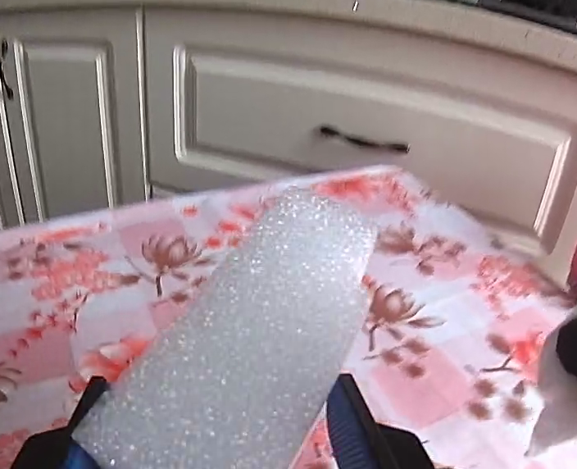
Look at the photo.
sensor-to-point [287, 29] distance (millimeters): 656
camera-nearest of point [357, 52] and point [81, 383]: point [81, 383]
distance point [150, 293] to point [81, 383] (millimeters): 95
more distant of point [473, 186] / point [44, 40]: point [44, 40]
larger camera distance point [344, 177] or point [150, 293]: point [344, 177]
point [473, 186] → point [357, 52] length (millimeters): 238
